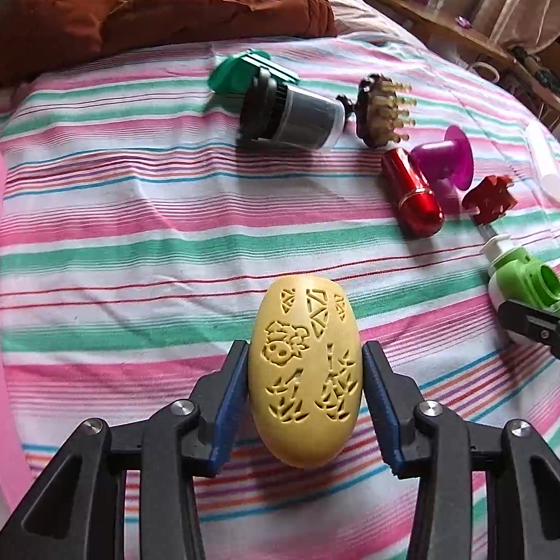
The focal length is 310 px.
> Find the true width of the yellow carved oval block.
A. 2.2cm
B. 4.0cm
B
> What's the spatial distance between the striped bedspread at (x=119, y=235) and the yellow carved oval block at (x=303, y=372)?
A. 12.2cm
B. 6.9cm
A
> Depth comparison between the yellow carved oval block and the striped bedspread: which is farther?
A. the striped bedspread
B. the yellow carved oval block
A
